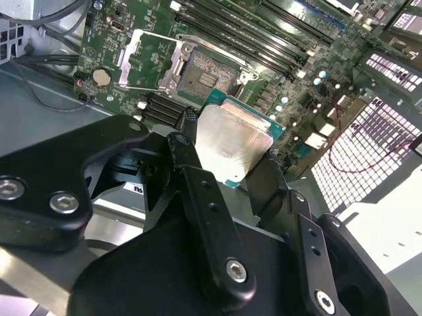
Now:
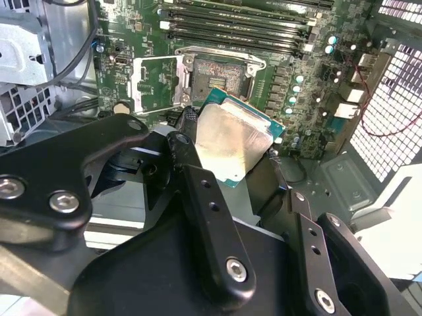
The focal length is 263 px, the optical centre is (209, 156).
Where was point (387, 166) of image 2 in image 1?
[339, 199]
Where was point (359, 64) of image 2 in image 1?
[338, 103]
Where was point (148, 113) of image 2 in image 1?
[129, 88]
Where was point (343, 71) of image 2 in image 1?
[322, 104]
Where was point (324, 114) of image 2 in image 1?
[296, 138]
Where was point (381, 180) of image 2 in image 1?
[331, 210]
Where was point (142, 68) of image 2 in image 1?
[139, 41]
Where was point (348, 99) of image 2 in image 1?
[320, 131]
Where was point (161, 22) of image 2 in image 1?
[173, 2]
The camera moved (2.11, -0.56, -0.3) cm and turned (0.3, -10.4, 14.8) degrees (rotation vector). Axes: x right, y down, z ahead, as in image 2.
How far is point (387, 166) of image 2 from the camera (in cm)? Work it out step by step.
Same point in image 1: (339, 199)
Lens distortion: small
Without the rotation = (339, 199) rotated by (-0.3, 10.4, -14.8) degrees = (413, 160)
Shift in x = 413 - 387 = 26 px
Pixels from centre = 413 - 209 = 204 px
Depth = (focal length * move right - pixels from centre * move ahead) / shift = (263 * 2.11 - 204 * (-0.3)) / 26 = (554.93 - (-61.2)) / 26 = 616.13 / 26 = 23.7 cm
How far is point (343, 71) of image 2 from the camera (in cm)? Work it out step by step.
Same point in image 1: (322, 104)
Lens distortion: small
Without the rotation = (322, 104) rotated by (-0.3, 10.4, -14.8) degrees = (364, 64)
Shift in x = 364 - 343 = 21 px
Pixels from centre = 364 - 209 = 155 px
Depth = (focal length * move right - pixels from centre * move ahead) / shift = (263 * 2.11 - 155 * (-0.3)) / 21 = (554.93 - (-46.5)) / 21 = 601.43 / 21 = 28.6 cm
